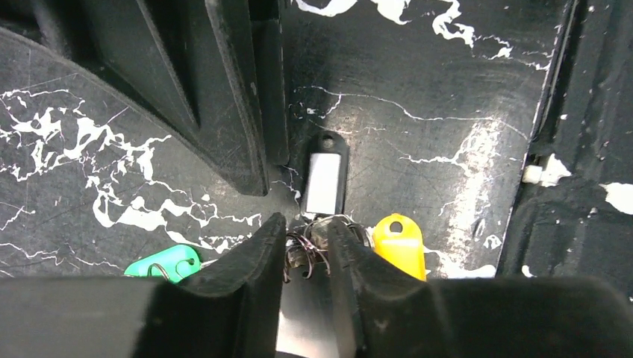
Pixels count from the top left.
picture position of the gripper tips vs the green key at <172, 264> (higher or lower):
higher
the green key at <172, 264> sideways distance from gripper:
7.1 cm to the left
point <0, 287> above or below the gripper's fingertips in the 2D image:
below
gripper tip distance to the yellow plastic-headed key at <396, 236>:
4.3 cm
